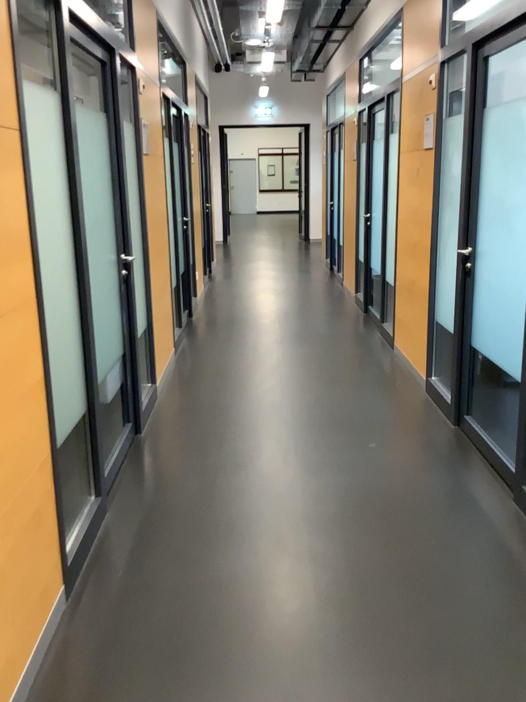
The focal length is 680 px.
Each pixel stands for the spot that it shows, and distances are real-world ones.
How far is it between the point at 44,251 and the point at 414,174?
2995 millimetres

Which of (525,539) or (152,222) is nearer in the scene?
(525,539)

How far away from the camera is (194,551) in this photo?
2674 mm

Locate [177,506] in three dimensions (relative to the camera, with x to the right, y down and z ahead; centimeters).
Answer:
(-38, 69, 304)

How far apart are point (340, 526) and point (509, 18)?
228 centimetres

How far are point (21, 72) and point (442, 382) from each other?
2966 mm

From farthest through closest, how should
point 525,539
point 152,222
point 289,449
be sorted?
point 152,222 → point 289,449 → point 525,539

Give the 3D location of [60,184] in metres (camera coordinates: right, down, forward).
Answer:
(-0.73, -0.60, 2.42)

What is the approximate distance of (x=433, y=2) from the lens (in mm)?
3942

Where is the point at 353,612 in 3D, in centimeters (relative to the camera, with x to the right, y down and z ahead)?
(30, 87, 229)

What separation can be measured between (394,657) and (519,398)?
4.01ft

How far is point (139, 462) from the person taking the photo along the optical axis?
11.6ft

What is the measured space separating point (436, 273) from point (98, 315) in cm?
220

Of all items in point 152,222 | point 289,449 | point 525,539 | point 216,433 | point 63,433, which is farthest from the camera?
point 152,222

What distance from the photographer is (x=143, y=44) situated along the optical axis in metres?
4.10

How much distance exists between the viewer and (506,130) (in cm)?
301

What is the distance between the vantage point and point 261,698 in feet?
6.33

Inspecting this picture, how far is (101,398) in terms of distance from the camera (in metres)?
3.01

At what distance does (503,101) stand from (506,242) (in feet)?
2.10

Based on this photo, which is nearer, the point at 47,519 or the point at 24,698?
the point at 24,698

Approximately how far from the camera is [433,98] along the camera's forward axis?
13.5ft

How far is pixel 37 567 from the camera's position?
6.92ft
